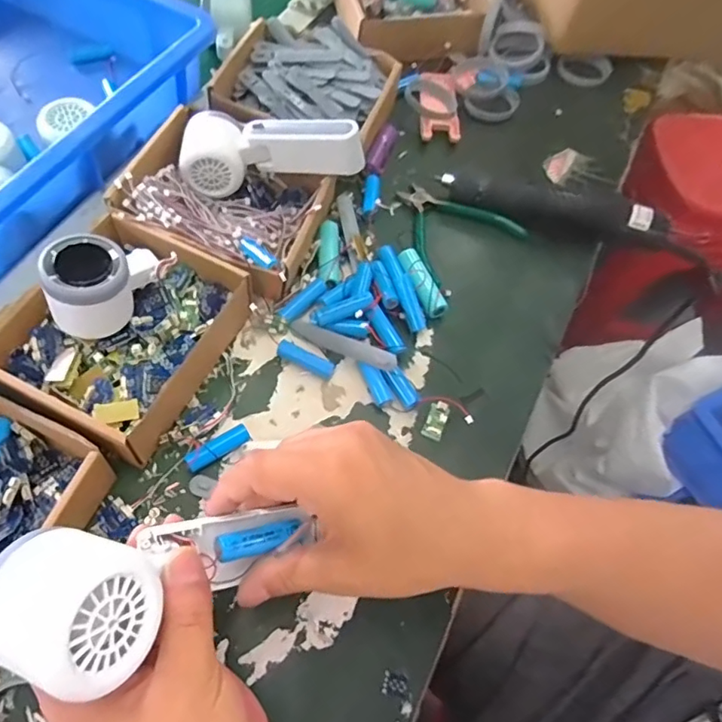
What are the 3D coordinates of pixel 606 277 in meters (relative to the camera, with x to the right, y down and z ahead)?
(0.477, -0.163, 1.144)

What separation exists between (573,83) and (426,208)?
27.1 centimetres

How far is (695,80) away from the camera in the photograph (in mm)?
1372

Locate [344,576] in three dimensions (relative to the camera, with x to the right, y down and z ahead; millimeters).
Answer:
(-9, 107, 263)

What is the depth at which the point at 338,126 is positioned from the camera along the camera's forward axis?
1.456 feet

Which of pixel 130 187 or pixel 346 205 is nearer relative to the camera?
pixel 130 187

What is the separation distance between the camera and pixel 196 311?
411mm

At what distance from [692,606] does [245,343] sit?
35.1 centimetres

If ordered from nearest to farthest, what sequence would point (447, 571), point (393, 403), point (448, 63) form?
point (447, 571) < point (393, 403) < point (448, 63)

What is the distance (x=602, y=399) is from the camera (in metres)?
0.917

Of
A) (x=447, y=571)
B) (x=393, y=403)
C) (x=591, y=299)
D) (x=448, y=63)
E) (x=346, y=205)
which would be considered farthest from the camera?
(x=591, y=299)

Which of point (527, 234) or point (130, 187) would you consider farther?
point (527, 234)

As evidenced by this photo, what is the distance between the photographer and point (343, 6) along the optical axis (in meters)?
0.656

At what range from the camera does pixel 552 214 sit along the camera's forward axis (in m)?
0.523

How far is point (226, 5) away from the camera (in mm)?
593

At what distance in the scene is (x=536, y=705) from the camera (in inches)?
18.94

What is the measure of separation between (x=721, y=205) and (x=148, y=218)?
1.150m

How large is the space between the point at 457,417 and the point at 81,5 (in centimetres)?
60.7

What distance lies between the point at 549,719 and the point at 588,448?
21.30 inches

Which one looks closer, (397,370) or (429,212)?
(397,370)

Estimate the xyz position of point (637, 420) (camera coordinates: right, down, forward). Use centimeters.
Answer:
(41.8, 9.5, 88.5)

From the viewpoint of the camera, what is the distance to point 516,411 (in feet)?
1.445

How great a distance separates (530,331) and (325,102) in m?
0.300
